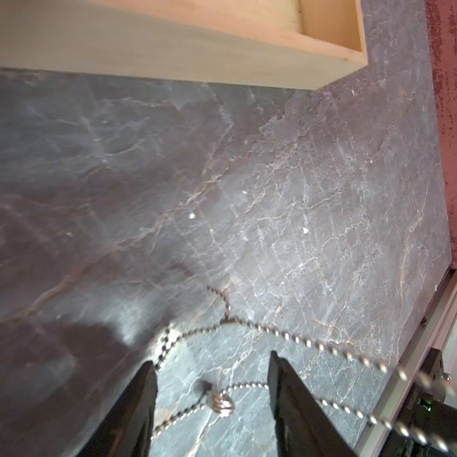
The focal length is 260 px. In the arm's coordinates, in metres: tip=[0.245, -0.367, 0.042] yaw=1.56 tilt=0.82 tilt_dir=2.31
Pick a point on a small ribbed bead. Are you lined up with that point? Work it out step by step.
Small ribbed bead: at (221, 403)
Spot straight below the gripper: (174, 346)
Gap right in the image ≈ 0.027 m
Gap up in the image ≈ -0.033 m
Image right, in the arm's axes = (cos(yaw), sin(yaw)) = (cos(1.56), sin(1.56)) = (0.011, 1.000)
Image up, in the arm's axes = (-sin(yaw), cos(yaw)) = (-1.000, 0.011)
Move = gap right × image right + gap up × image up = 0.027 × (0.011, 1.000) + (-0.033) × (-1.000, 0.011) = (0.033, 0.027) m
Target = tip + move = (0.245, -0.367) + (0.033, 0.027) = (0.278, -0.340) m
Length of the move = √(0.033² + 0.027²) = 0.043 m
Lined up (within 0.02 m)? 0.043 ≥ 0.02, so no
